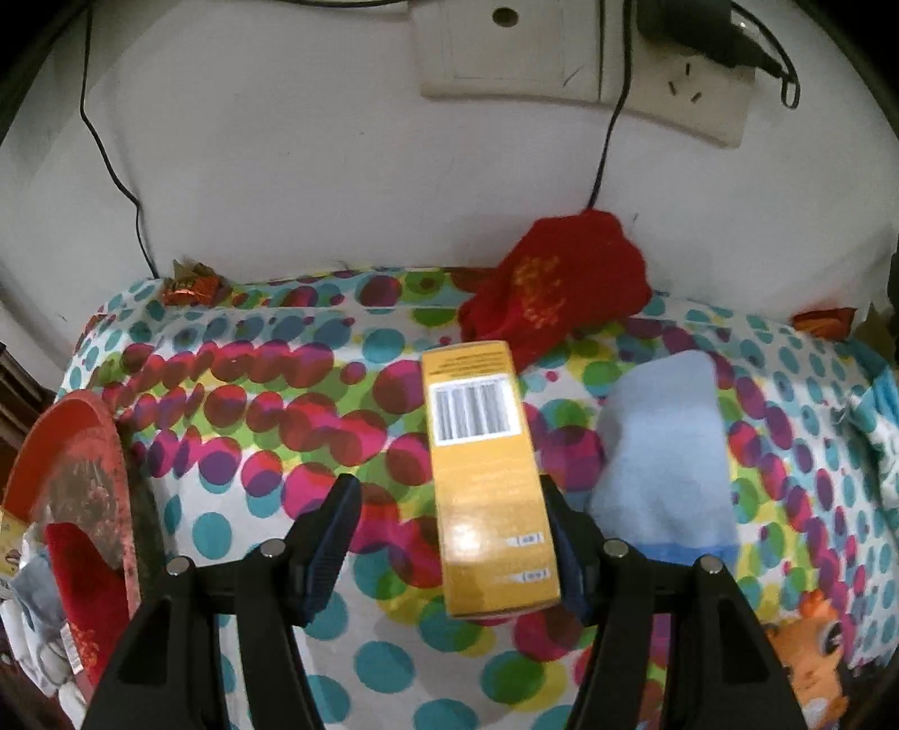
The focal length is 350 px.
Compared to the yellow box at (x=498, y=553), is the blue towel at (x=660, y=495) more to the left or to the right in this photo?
right
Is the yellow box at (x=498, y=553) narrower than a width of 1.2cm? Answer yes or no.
no
